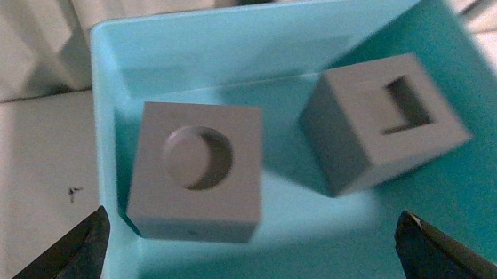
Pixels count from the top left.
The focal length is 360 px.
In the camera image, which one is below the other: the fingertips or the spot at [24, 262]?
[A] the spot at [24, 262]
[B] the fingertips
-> A
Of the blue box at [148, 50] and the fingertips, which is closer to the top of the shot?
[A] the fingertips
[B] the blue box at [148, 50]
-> B
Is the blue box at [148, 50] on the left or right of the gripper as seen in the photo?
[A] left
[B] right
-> A
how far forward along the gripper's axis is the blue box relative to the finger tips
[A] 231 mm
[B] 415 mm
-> A
